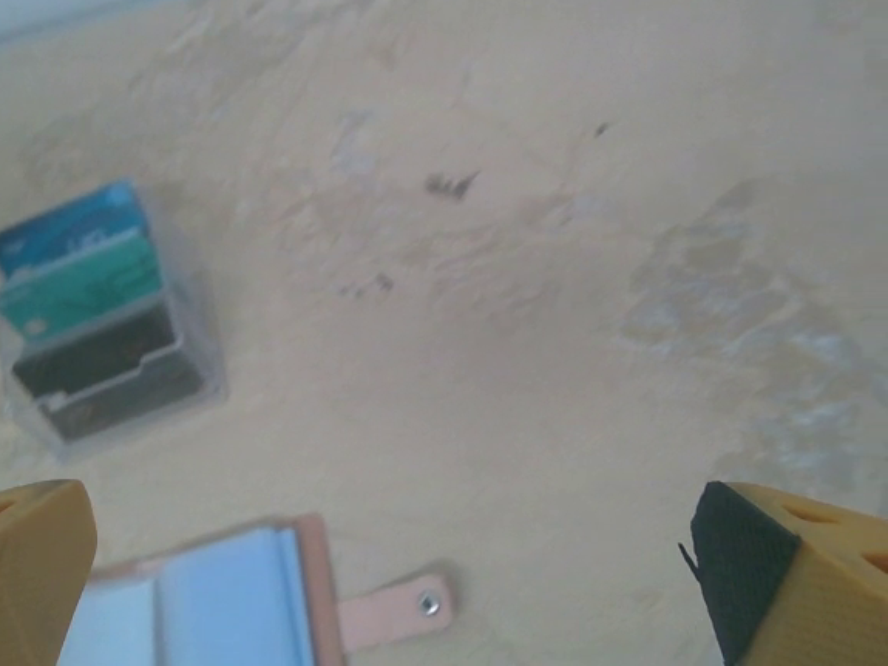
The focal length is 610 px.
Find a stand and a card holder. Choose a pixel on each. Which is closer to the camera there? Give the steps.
Stand: pixel (193, 363), depth ≈ 33.5 cm
Card holder: pixel (209, 604), depth ≈ 28.8 cm
Compare the depths: 28.8 < 33.5
Closer: card holder
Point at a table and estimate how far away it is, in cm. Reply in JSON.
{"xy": [549, 311], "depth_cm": 32.7}
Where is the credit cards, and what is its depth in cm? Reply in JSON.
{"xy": [77, 283], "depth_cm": 33.8}
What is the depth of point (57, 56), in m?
0.547
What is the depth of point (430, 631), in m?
0.270
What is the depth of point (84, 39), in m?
0.549
